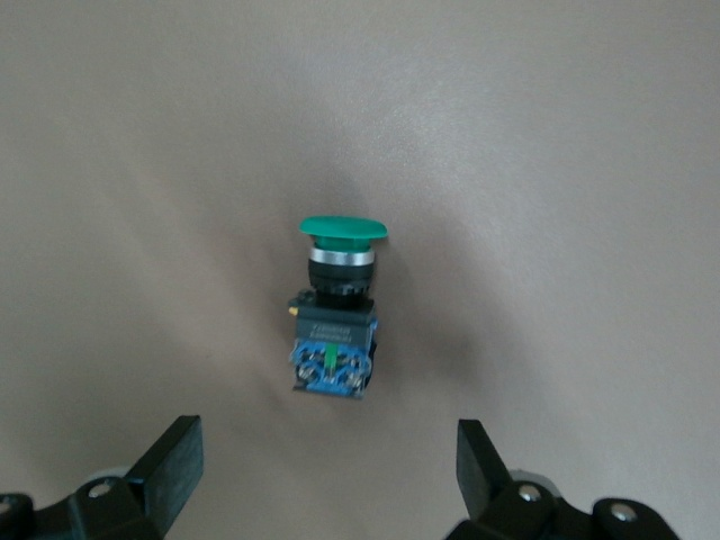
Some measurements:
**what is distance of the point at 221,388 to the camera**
22.9 centimetres.

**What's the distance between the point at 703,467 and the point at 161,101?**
31.6 centimetres.

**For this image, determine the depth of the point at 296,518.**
23.6 centimetres.

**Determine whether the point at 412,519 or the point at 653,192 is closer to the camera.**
The point at 653,192.

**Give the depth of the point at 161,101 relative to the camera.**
21.0 centimetres.

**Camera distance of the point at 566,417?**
21.2 centimetres.

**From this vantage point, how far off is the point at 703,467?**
20.8 centimetres.

